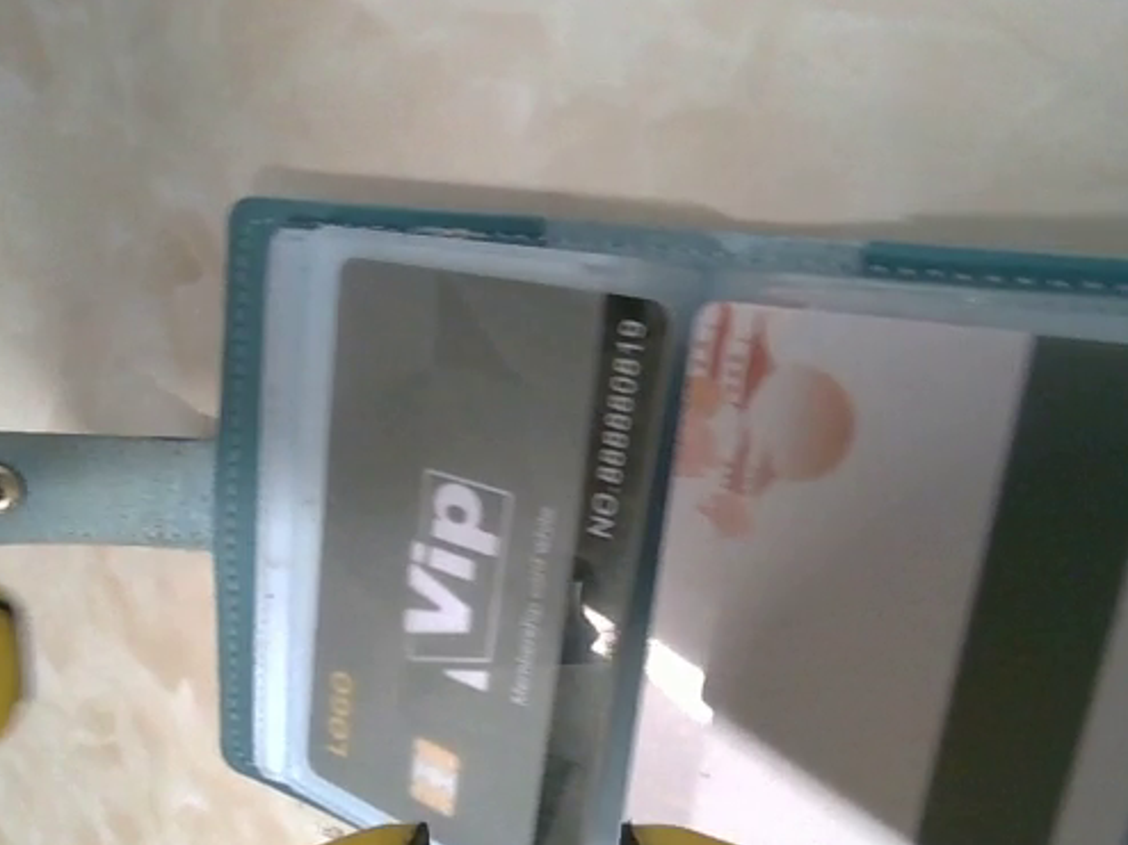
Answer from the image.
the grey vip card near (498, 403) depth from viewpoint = 12.1 centimetres
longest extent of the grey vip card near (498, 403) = 8.3 centimetres
